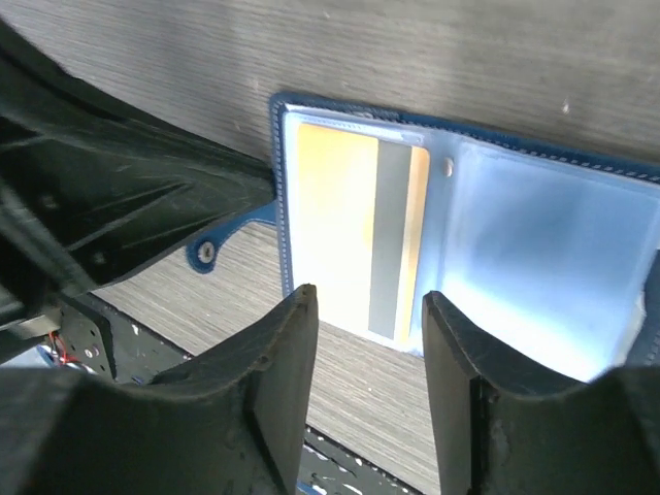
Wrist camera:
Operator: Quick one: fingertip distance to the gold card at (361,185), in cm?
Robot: 4.5
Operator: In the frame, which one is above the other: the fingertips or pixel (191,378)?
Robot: the fingertips
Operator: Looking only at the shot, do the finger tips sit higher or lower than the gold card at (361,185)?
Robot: lower
